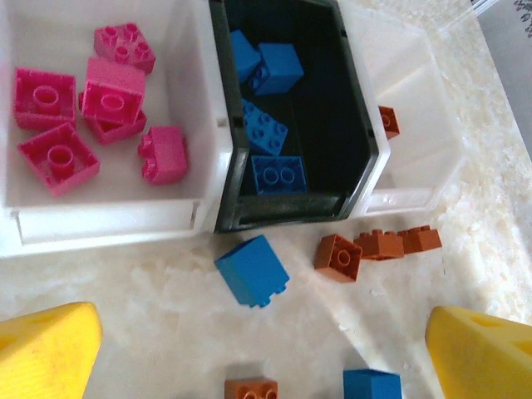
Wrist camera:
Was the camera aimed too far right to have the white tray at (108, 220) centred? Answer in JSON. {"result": "yes"}
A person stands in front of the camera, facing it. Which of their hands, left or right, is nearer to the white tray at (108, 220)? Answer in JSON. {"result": "right"}
